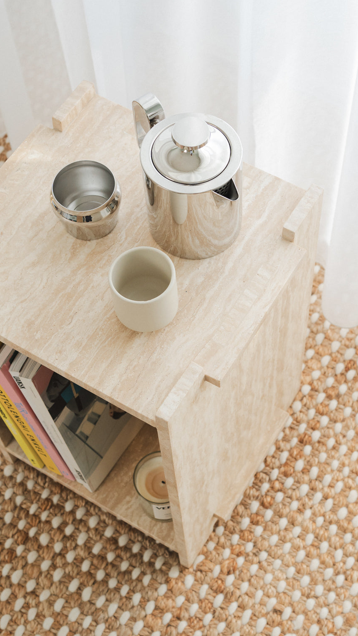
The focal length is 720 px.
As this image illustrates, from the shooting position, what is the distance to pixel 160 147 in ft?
2.56

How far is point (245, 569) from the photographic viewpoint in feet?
3.67

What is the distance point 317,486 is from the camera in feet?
3.85

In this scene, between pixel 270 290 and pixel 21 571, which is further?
pixel 21 571

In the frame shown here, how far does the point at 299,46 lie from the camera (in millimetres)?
1017

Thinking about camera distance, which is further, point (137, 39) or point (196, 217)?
point (137, 39)

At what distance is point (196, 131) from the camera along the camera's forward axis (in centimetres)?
76

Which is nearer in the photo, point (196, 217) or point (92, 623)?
point (196, 217)

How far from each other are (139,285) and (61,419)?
0.24 m

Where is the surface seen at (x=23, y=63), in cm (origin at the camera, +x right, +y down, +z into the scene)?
(-28, -46, 130)

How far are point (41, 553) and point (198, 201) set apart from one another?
0.67 m

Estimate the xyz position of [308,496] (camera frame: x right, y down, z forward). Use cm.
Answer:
(21, 29, 117)

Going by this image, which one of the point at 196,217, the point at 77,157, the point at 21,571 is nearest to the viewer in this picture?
the point at 196,217

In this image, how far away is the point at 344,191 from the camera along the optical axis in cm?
105

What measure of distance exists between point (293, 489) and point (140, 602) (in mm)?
299

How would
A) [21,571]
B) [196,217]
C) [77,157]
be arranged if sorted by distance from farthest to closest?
[21,571] → [77,157] → [196,217]

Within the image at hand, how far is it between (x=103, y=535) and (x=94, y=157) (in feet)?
1.96

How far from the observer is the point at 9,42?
4.13 ft

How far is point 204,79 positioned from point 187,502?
67 centimetres

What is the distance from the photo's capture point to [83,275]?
86 cm

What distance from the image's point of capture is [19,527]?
1.17 m

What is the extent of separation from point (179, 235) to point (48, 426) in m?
0.34

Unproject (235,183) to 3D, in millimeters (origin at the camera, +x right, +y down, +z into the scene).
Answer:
(61, -145, 777)
